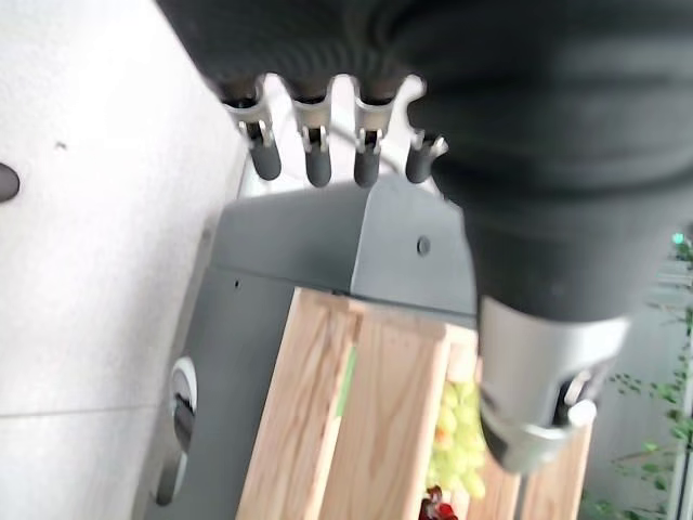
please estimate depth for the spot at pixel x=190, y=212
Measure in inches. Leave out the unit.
23.2
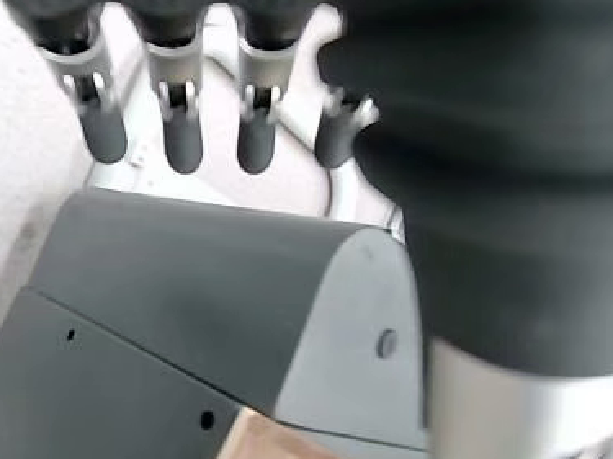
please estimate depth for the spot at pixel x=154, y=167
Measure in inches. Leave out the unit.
26.0
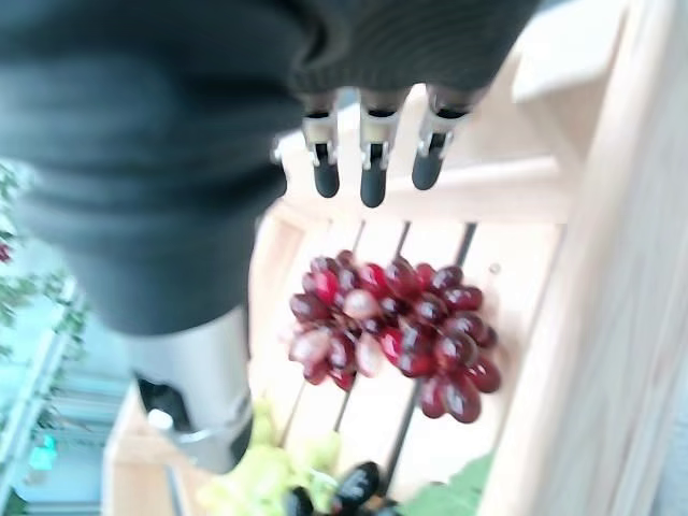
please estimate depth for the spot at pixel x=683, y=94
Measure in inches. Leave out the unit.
4.0
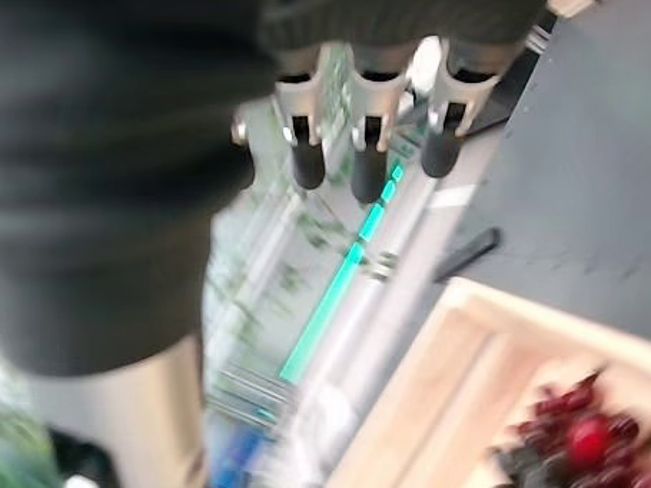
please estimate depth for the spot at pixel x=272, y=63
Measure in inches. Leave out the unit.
2.4
